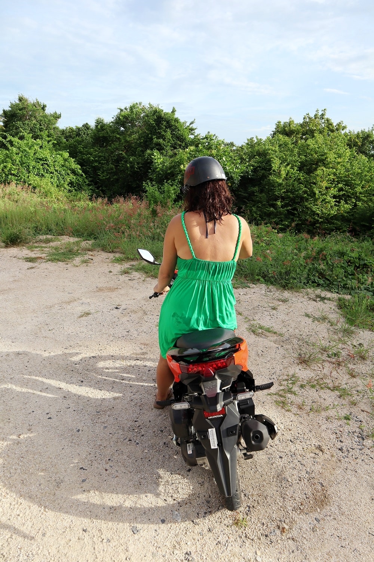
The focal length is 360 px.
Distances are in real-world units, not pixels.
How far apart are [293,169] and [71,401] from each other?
11.2 meters

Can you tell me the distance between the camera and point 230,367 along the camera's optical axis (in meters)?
2.02

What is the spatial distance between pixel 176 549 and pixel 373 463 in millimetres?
1555

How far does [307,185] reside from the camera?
11906 mm

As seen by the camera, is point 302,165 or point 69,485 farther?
point 302,165

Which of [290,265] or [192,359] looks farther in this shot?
[290,265]

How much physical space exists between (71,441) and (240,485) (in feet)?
4.15

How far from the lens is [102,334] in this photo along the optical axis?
14.2 feet

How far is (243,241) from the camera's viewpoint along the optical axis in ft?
8.20

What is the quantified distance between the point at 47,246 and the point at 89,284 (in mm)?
2548

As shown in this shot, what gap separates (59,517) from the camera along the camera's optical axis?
2.09 m

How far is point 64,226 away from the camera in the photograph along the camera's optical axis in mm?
8773

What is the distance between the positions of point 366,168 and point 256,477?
12.5 metres

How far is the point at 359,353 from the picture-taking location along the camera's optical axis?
4078mm

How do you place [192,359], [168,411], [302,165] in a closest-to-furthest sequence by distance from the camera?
1. [192,359]
2. [168,411]
3. [302,165]

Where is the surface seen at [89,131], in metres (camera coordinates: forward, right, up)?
(23.34, -6.36, 9.72)

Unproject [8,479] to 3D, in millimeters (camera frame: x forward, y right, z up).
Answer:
(2334, -1164, -1286)

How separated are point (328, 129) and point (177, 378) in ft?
72.6

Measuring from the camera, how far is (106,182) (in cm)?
1972

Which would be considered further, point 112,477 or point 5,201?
point 5,201

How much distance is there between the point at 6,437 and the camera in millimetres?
2676

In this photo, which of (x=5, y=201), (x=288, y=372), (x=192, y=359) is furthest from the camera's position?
(x=5, y=201)

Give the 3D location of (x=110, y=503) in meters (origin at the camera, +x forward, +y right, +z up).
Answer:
(2.20, -0.47, -1.36)
